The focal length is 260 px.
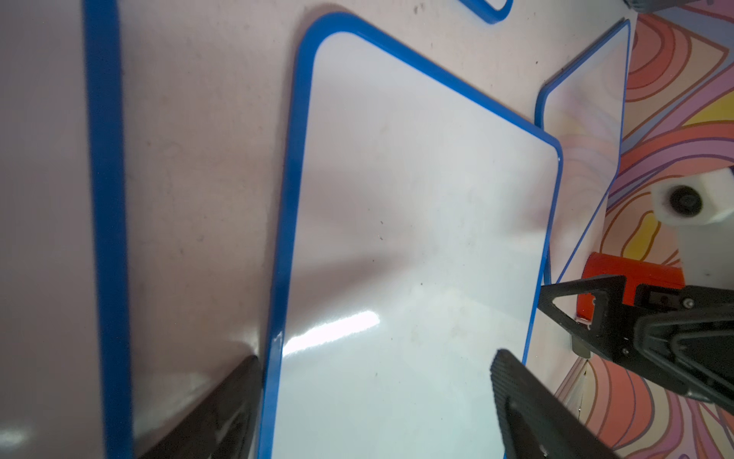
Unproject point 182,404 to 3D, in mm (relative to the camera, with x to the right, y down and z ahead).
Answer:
(-61, 55, 84)

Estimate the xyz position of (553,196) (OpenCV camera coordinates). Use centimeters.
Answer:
(19.0, -2.8, 26.4)

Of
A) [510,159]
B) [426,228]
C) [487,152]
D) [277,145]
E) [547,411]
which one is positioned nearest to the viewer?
[547,411]

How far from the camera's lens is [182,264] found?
0.078 metres

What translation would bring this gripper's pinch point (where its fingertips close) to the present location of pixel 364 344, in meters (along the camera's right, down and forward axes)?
(-0.002, 0.006, 0.034)

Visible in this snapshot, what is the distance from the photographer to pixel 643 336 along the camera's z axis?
0.136 metres

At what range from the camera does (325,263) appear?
0.358 ft

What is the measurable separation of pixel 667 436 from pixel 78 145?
80.9 centimetres

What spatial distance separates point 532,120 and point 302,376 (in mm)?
238

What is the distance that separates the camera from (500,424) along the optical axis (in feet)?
0.291

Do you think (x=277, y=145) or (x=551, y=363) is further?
(x=551, y=363)

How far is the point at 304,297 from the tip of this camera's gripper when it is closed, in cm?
3.7

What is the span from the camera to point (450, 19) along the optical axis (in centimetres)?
13.1

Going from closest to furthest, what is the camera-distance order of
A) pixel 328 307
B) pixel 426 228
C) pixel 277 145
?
1. pixel 277 145
2. pixel 328 307
3. pixel 426 228

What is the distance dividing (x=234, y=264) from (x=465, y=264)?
0.143 m

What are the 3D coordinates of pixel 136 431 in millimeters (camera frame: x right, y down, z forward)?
(-70, 58, 77)

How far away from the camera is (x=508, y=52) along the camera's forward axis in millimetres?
171

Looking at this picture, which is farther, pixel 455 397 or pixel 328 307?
pixel 455 397

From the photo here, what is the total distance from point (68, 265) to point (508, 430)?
133 millimetres

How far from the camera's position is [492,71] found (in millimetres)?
162

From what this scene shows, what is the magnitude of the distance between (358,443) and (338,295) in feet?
0.274

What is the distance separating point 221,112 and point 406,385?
161 millimetres

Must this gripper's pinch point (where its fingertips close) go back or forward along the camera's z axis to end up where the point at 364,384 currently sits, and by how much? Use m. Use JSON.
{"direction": "forward", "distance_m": 0.038}

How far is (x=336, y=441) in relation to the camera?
0.128m

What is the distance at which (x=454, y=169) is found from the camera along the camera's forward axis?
0.496 ft

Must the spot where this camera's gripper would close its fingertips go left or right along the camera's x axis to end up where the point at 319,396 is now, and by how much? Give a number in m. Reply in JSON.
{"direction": "left", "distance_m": 0.023}
